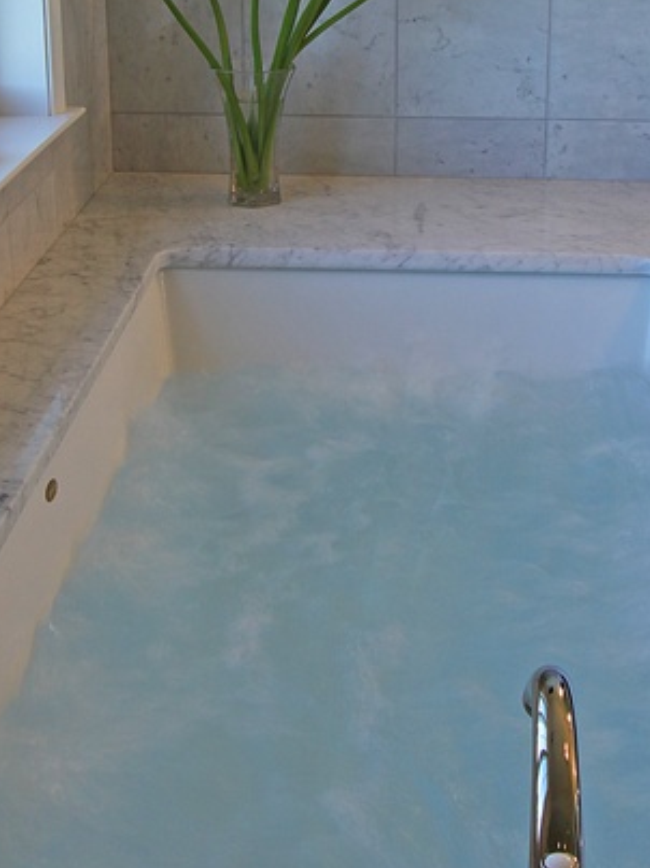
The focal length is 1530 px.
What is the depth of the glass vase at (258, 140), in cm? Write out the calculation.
Edges: (259, 80), (246, 208)
Real size ≈ 27.0 cm
Apparent size = √((259 − 246)² + (208 − 80)²) = 129 px
Depth = focal length × real size ÷ apparent size = 1530 × 27.0 ÷ 129 = 320.2 cm
